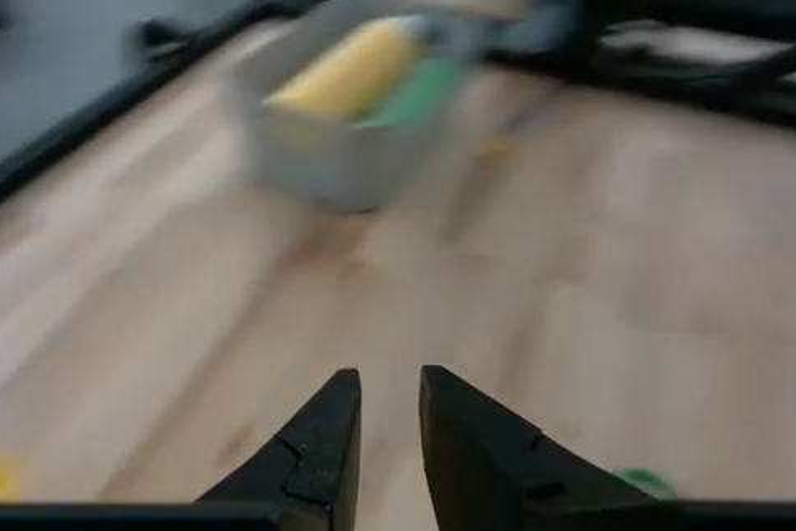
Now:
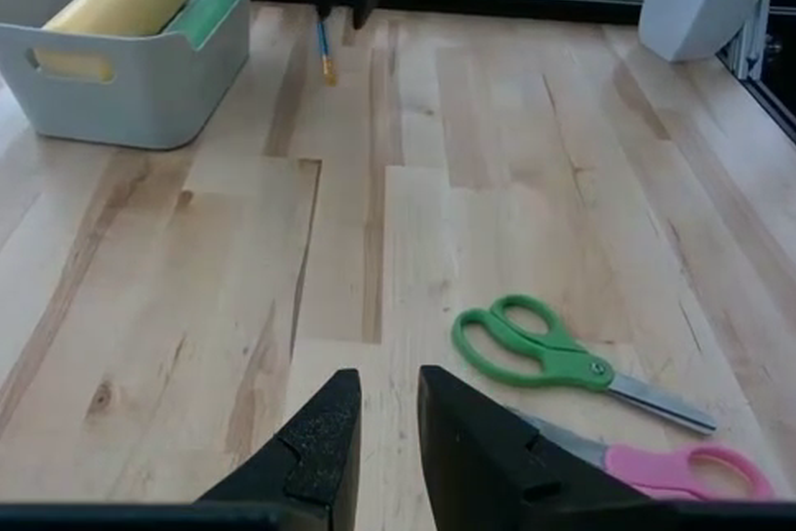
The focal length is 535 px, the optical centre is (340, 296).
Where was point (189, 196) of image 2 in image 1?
[359, 267]
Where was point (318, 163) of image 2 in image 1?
[485, 260]
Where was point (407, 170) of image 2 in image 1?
[576, 289]
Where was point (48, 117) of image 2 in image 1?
[260, 163]
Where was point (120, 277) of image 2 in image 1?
[279, 331]
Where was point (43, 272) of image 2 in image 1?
[220, 308]
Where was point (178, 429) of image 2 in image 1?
hidden
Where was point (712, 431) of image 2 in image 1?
out of view
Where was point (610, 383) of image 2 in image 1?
out of view
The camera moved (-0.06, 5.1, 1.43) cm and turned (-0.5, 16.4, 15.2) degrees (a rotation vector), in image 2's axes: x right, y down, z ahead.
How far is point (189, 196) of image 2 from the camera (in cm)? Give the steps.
In image 1: (359, 267)
Lens distortion: small
With the camera's turn undone = (359, 267) rotated by (0.5, -16.4, -15.2) degrees = (195, 278)
Shift in y = 278 - 196 = 82 px
Pixels from centre = 278 - 296 = -18 px
Depth = (focal length × move down - pixels from centre × move ahead) / shift = (535 × 5.1 - (-18) × 1.43) / 82 = (2728.5 - (-25.74)) / 82 = 2754.24 / 82 = 33.6 cm
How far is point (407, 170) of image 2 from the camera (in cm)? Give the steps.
In image 1: (576, 289)
Lens distortion: small
With the camera's turn undone = (576, 289) rotated by (0.5, -16.4, -15.2) degrees = (402, 247)
Shift in y = 247 - 170 = 77 px
Pixels from centre = 247 - 296 = -49 px
Depth = (focal length × move down - pixels from centre × move ahead) / shift = (535 × 5.1 - (-49) × 1.43) / 77 = (2728.5 - (-70.07)) / 77 = 2798.57 / 77 = 36.3 cm
